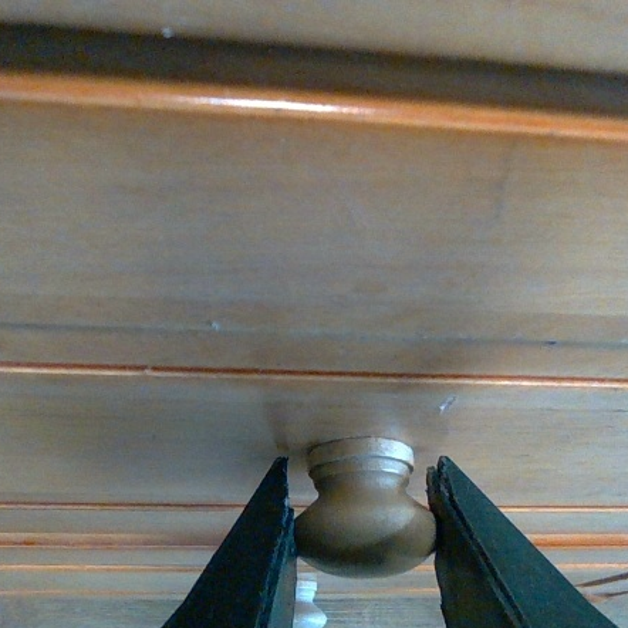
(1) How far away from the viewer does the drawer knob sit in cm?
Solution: Along the camera's viewing axis, the drawer knob is 8.4 centimeters out.
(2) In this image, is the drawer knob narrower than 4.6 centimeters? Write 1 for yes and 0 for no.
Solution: 1
